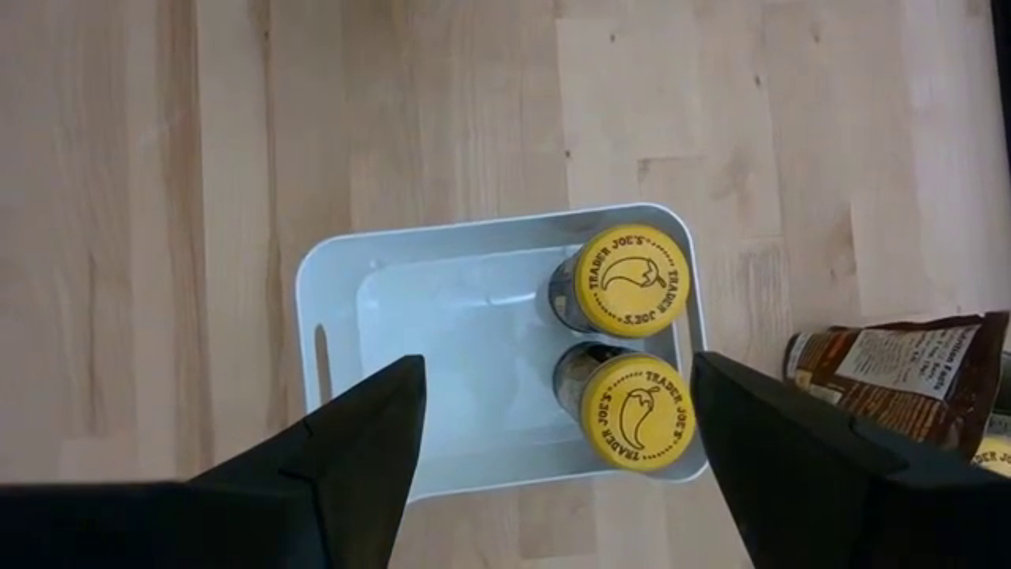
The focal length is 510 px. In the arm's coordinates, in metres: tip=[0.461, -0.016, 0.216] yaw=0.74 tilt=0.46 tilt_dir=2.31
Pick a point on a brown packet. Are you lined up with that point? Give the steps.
Brown packet: pixel (907, 373)
Where the gripper would land: (525, 352)
Offset right in the picture ≈ 0.184 m
Offset up in the picture ≈ -0.008 m
Picture right, in the arm's axes = (cos(yaw), sin(yaw)) = (cos(0.74), sin(0.74)) = (0.738, 0.674)
Picture up, in the arm's axes = (-sin(yaw), cos(yaw)) = (-0.674, 0.738)
Move = offset right × picture right + offset up × picture up = 0.184 × (0.738, 0.674) + (-0.008) × (-0.674, 0.738) = (0.141, 0.118) m
New position = tip + move = (0.461, -0.016) + (0.141, 0.118) = (0.602, 0.102) m
Length of the move = √(0.141² + 0.118²) = 0.184 m
Lined up (within 0.02 m)? 0.184 ≥ 0.02, so no
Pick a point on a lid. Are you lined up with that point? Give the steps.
Lid: pixel (634, 266)
Where the gripper would land: (525, 352)
Offset right in the picture ≈ 0.041 m
Offset up in the picture ≈ 0.039 m
Picture right, in the arm's axes = (cos(yaw), sin(yaw)) = (cos(0.74), sin(0.74)) = (0.738, 0.674)
Picture up, in the arm's axes = (-sin(yaw), cos(yaw)) = (-0.674, 0.738)
Move = offset right × picture right + offset up × picture up = 0.041 × (0.738, 0.674) + 0.039 × (-0.674, 0.738) = (0.004, 0.056) m
New position = tip + move = (0.461, -0.016) + (0.004, 0.056) = (0.465, 0.040) m
Length of the move = √(0.004² + 0.056²) = 0.056 m
Lined up (within 0.02 m)? 0.056 ≥ 0.02, so no
